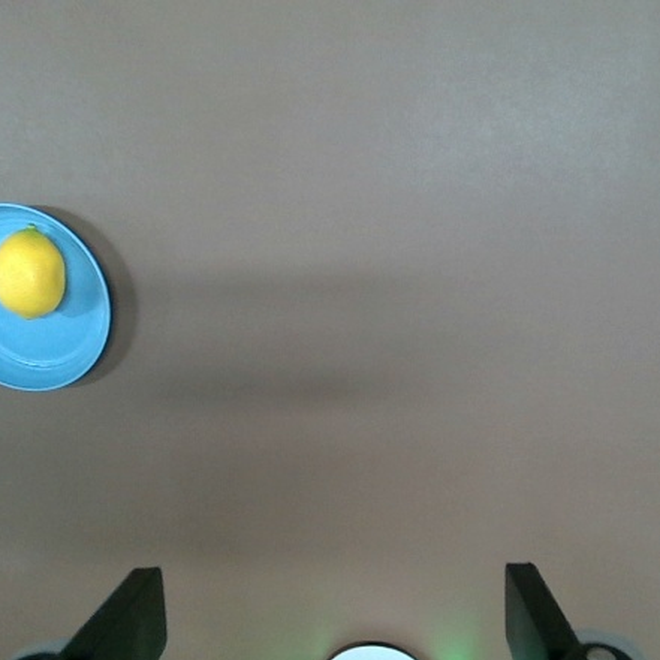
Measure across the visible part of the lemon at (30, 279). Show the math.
Actual size ≈ 7.9 cm
Endpoints: (9, 236), (47, 312)
Apparent size = √((47 − 9)² + (312 − 236)²) = 85 px
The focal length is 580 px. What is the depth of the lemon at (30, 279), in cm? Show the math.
Depth = focal length × actual size ÷ apparent size = 580 × 7.9 ÷ 85 = 53.9 cm
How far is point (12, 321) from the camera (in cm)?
62.0
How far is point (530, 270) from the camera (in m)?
0.576
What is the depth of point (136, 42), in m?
0.545
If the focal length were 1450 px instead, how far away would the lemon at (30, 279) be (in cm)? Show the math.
Depth = focal length × actual size ÷ apparent size = 1450 × 7.9 ÷ 85 = 134.8 cm
